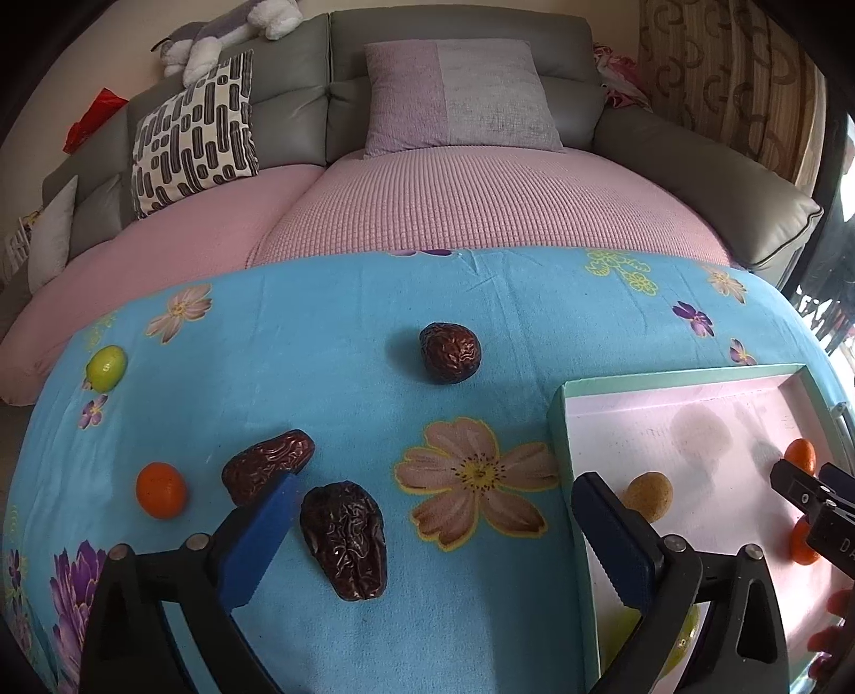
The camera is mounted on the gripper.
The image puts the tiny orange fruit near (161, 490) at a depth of 13.1 cm.
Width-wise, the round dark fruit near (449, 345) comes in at 3.4 cm.
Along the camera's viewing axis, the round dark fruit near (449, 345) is 18.2 cm out.
